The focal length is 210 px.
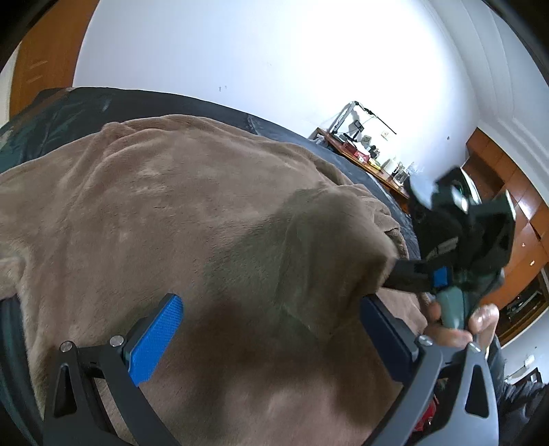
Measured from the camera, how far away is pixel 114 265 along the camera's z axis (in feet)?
0.42

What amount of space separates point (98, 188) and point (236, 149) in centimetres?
22.2

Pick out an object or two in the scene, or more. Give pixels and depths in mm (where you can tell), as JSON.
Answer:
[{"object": "dark bed", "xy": [86, 103]}, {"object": "brown fleece garment", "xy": [192, 223], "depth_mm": 191}]

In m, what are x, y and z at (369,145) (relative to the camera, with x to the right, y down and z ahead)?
(1.086, -0.988, 2.053)

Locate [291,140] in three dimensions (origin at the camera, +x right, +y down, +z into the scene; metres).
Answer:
(0.053, -0.261, 0.551)

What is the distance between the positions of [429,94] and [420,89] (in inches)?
7.95

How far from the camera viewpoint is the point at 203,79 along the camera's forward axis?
1159mm

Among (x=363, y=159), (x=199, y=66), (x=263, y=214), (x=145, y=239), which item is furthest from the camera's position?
(x=363, y=159)

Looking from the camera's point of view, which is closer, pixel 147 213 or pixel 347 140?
pixel 147 213

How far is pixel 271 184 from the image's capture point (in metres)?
0.30

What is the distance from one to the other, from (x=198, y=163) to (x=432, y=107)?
9.808 ft

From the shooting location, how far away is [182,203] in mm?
199

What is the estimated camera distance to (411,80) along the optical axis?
1.44 m

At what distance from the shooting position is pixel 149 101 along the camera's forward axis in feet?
1.11

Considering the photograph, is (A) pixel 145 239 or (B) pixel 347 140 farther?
(B) pixel 347 140

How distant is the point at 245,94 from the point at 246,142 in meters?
1.38

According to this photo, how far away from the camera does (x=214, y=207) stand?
8.60 inches

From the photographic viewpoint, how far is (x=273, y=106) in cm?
153.0
